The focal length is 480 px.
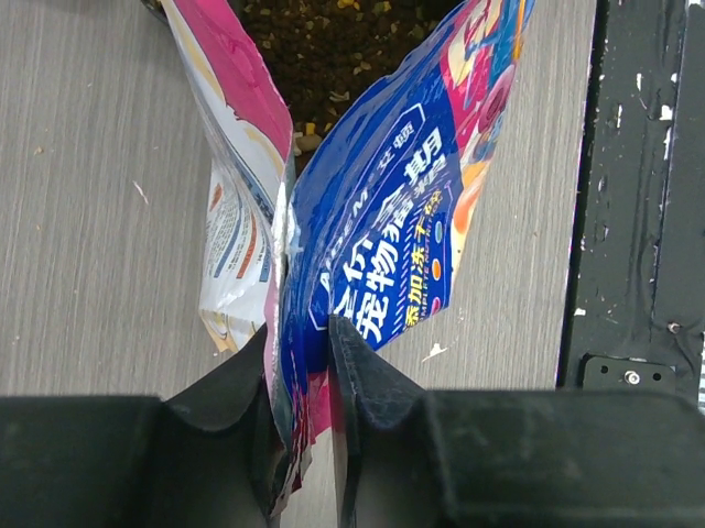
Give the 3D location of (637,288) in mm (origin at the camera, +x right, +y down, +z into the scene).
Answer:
(231, 20, 403)

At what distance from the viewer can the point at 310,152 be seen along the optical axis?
315 mm

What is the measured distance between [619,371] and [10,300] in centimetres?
53.1

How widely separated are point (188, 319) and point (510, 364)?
27.7 cm

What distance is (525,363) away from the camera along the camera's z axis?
0.404 meters

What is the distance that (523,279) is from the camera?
1.333ft

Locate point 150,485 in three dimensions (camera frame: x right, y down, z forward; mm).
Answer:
(-16, 17, 36)

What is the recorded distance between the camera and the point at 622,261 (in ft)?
1.326

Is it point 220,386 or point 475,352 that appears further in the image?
point 475,352

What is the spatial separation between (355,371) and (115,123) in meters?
0.416

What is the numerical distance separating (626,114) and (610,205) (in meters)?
0.076

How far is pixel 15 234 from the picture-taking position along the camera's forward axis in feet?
1.366

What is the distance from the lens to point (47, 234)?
0.416 m

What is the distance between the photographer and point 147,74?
420 mm

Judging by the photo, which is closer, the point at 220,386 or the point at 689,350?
the point at 220,386

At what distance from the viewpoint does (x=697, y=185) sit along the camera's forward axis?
40.3 centimetres

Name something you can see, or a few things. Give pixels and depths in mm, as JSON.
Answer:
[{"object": "black strip", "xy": [642, 198], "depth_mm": 406}]
